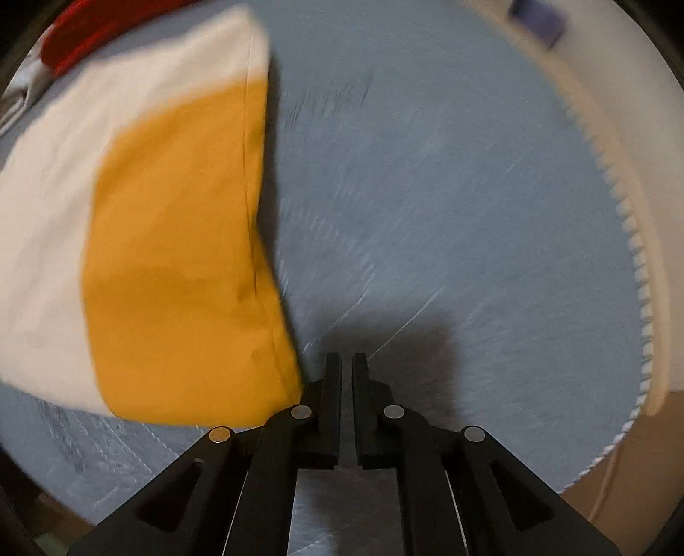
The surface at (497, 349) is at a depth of 17.4 centimetres.
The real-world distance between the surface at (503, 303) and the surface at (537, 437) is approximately 13.5 centimetres.
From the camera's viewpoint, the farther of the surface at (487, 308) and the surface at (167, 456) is the surface at (487, 308).
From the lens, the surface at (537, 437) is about 16.4 centimetres away.
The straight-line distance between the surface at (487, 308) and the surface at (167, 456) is 25.9 centimetres.
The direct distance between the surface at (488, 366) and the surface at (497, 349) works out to 1.6 centimetres.
